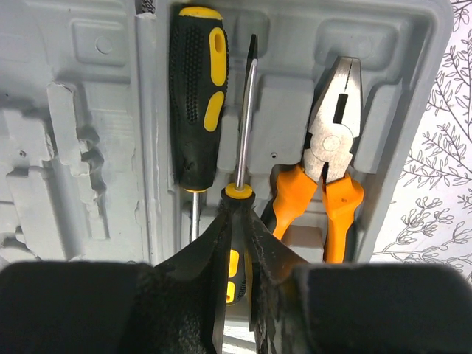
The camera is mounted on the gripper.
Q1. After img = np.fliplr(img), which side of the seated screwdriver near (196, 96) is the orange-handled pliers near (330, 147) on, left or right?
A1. Left.

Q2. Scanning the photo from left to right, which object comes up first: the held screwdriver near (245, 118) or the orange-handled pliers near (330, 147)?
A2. The held screwdriver.

